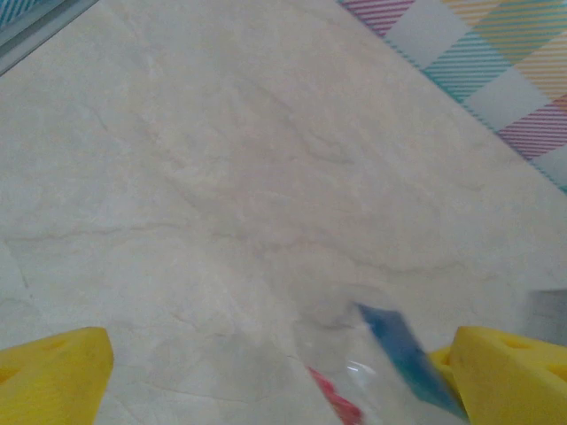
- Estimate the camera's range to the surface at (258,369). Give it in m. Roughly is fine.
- The depth is 0.31 metres.
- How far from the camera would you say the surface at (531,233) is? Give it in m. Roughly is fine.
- 0.54 metres.
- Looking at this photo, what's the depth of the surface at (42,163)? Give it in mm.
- 286 millimetres, roughly.
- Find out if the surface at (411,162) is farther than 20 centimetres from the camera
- Yes
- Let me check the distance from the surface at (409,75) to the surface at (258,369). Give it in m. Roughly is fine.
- Approximately 0.47 metres.
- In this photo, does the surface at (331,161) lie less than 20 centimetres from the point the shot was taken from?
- No
